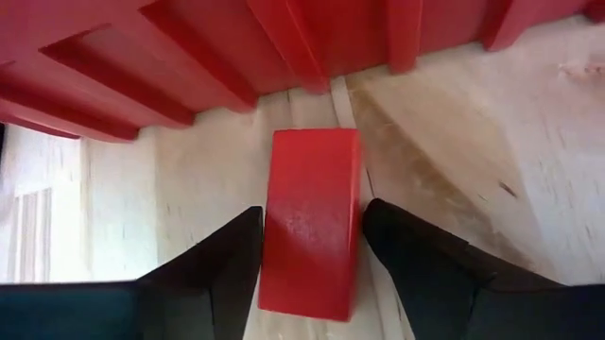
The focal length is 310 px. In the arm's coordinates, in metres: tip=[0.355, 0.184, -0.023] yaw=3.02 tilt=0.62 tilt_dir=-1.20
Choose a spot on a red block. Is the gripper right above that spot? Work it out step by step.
Red block: at (310, 222)
Spot straight below the gripper: (330, 222)
Offset right in the picture ≈ -0.004 m
Offset up in the picture ≈ 0.000 m
Picture right, in the arm's axes = (cos(yaw), sin(yaw)) = (cos(3.02), sin(3.02)) = (-0.993, 0.121)
Picture up, in the arm's axes = (-sin(yaw), cos(yaw)) = (-0.121, -0.993)
Move = offset right × picture right + offset up × picture up = -0.004 × (-0.993, 0.121) + 0.000 × (-0.121, -0.993) = (0.004, 0.000) m
Target = tip + move = (0.355, 0.184) + (0.004, 0.000) = (0.359, 0.184) m
Distance to move = √(0.004² + 0.000²) = 0.004 m
Lined up (within 0.02 m)? 0.004 < 0.02, so yes
